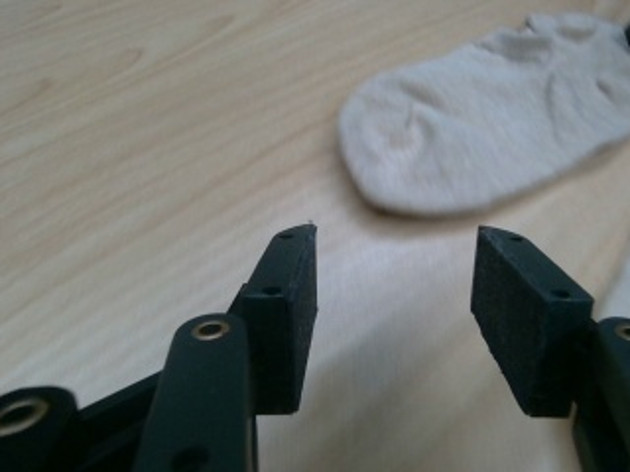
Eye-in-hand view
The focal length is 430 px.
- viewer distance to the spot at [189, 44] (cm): 22.0
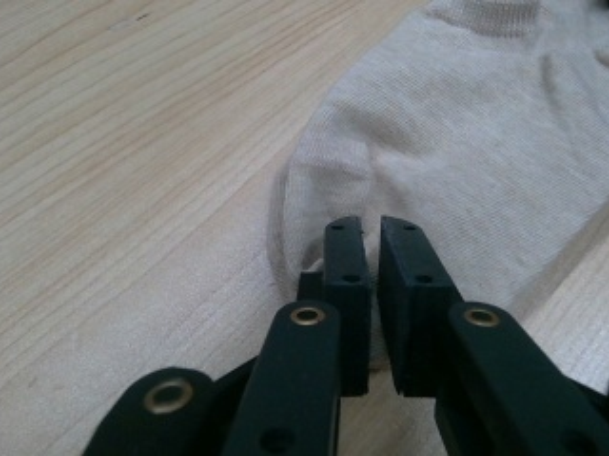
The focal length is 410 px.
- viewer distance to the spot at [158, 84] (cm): 16.1
